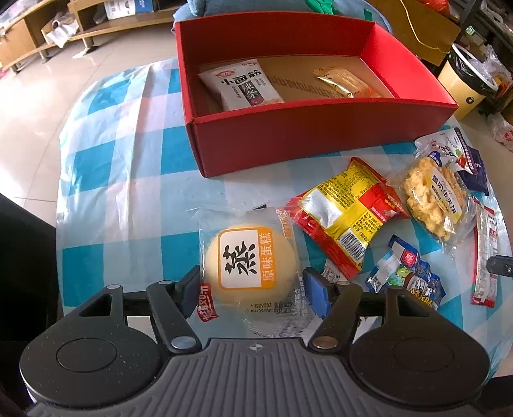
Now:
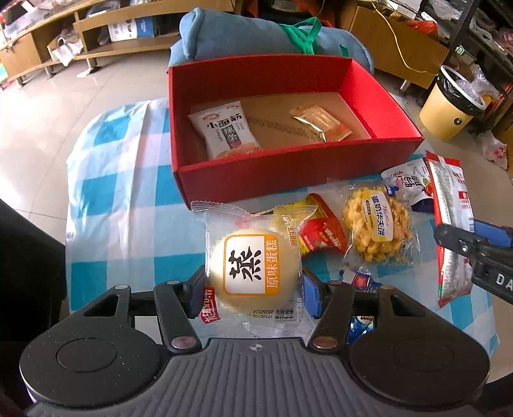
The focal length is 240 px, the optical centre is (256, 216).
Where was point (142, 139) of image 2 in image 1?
[144, 102]
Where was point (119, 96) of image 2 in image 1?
[117, 72]
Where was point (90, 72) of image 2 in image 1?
[87, 52]
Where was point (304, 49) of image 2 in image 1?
[322, 11]
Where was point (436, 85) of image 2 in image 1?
[448, 63]
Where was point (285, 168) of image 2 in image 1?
[321, 125]
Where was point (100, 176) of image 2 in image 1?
[95, 146]
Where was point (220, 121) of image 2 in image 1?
[236, 78]
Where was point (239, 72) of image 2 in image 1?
[254, 28]
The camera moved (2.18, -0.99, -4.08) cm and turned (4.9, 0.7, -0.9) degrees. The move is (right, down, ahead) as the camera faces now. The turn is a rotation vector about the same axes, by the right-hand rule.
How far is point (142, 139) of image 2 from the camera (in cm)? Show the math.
Match in image 1: (144, 102)
Lens distortion: too large to triangulate
Depth by eye ≈ 27.3 cm
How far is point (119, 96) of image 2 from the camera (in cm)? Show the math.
Match in image 1: (117, 72)
Lens distortion: too large to triangulate
Depth by eye ≈ 68.9 cm
